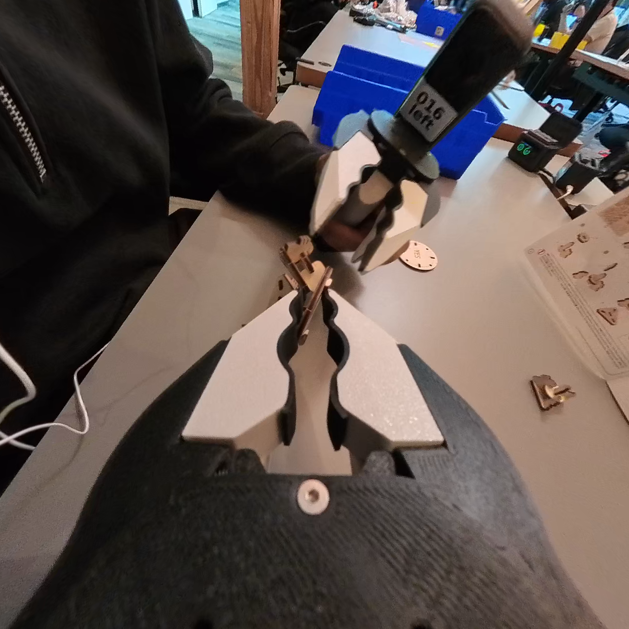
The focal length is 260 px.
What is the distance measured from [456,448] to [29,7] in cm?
28.3

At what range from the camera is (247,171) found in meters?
0.302

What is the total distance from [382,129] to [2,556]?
342mm

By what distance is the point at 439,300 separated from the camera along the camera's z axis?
11.68 inches

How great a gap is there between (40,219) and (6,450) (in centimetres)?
14.2

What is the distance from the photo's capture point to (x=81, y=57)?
170mm

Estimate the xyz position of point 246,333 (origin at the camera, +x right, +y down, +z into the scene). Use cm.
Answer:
(-2.5, 0.7, 9.8)

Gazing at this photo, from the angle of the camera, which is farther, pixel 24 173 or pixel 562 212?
pixel 562 212

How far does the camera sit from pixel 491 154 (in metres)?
0.594

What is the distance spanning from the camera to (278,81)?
82.86 inches

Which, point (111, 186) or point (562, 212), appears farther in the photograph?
point (562, 212)

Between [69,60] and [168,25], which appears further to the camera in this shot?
[168,25]

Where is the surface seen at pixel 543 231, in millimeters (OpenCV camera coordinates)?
(373, -136, 431)

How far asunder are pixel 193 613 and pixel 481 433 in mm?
66

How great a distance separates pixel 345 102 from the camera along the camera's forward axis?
1.356 feet

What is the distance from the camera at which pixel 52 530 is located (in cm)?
14.2

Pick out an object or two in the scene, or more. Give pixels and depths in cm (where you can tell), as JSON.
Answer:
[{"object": "white cable", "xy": [86, 421]}, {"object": "thin dark wooden plate", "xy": [318, 296], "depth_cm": 12.7}, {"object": "printed sheet", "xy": [585, 289], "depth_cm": 29.4}, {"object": "table", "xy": [442, 340], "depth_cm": 26.4}, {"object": "round wooden disc", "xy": [418, 256], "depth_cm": 33.3}]

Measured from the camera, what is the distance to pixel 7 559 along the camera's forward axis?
0.438 ft
